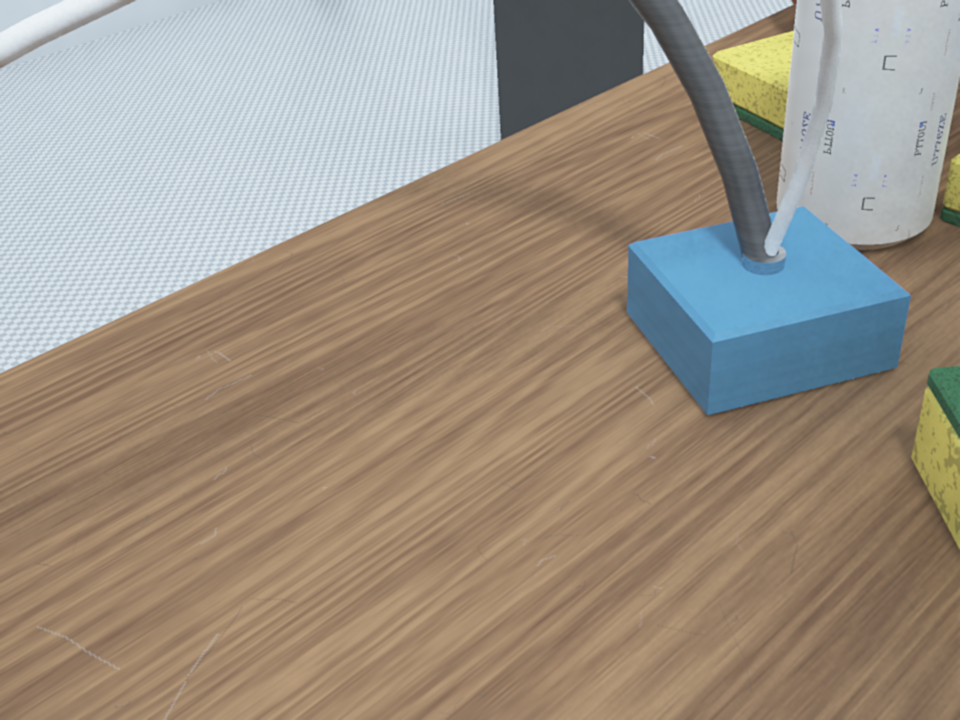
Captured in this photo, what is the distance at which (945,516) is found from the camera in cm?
34.0

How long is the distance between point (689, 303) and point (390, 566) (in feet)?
0.445

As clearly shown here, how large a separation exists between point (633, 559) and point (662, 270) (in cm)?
11.5

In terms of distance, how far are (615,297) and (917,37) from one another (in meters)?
0.147

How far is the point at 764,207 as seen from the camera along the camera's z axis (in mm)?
398

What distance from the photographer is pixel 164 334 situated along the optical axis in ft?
1.490

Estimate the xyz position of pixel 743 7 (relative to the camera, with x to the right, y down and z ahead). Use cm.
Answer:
(77.8, -104.0, 334.8)

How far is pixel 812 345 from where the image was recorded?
385mm

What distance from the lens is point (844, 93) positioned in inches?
17.09

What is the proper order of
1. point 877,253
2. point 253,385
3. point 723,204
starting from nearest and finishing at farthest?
point 253,385, point 877,253, point 723,204

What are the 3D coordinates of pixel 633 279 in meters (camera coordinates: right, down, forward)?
(0.058, -0.030, 0.428)

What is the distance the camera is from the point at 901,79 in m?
0.425

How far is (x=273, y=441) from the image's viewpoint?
394mm

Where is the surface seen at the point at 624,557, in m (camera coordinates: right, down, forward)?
(0.043, 0.059, 0.339)

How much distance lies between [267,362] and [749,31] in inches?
16.03

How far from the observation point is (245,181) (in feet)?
8.532

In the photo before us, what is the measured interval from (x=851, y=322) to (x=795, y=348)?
2.1 cm

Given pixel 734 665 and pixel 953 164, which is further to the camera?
pixel 953 164

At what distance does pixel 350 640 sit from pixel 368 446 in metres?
0.085

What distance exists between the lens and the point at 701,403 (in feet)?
1.284

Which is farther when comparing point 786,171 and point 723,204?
point 723,204

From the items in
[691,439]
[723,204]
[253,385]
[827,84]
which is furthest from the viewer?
[723,204]

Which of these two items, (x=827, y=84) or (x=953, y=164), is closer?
(x=827, y=84)
